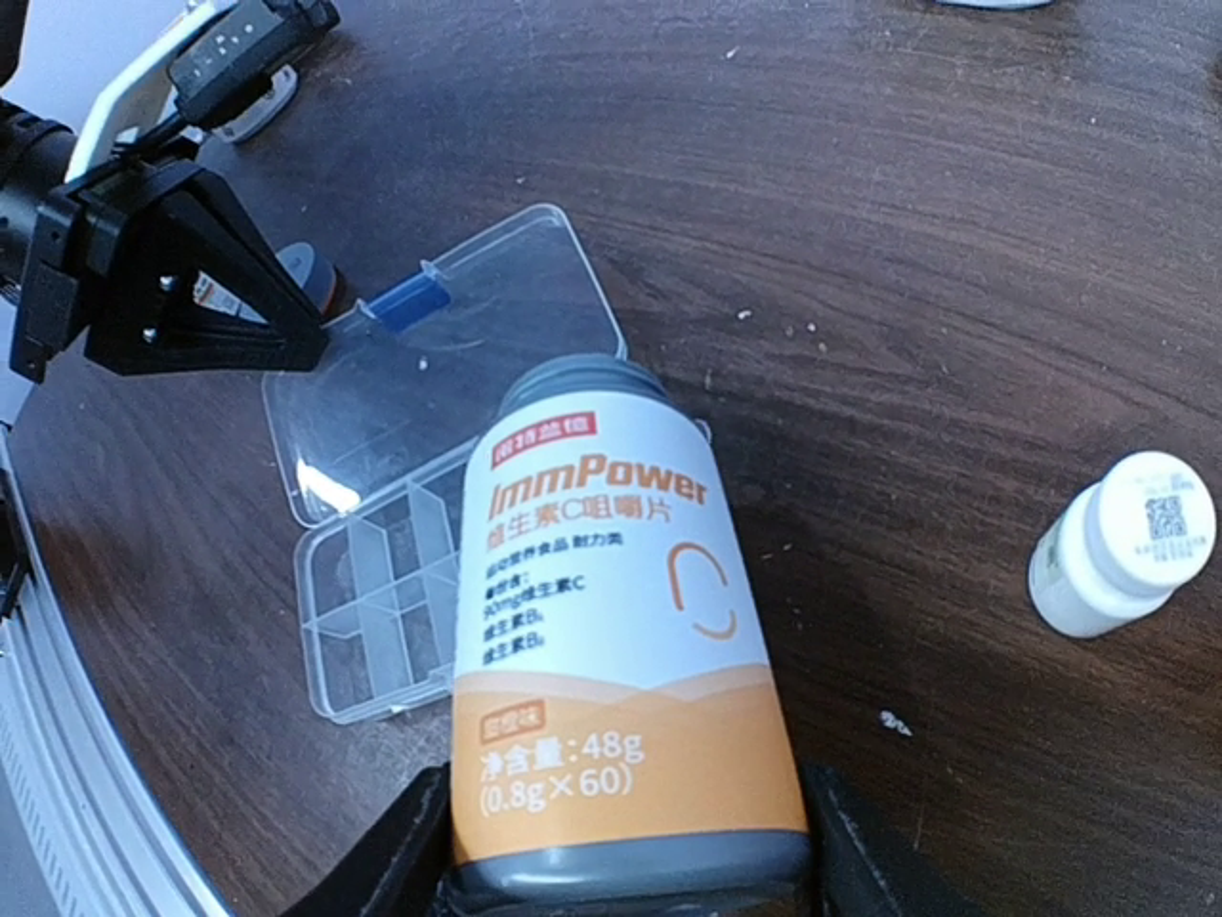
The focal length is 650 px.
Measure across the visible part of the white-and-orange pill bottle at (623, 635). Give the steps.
True size: about 4.6 cm
Endpoints: (457, 635), (762, 635)
Size in the image = 762 - 457 = 305 px
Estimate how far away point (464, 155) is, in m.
0.288
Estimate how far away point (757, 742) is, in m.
0.077
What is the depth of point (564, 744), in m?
0.072
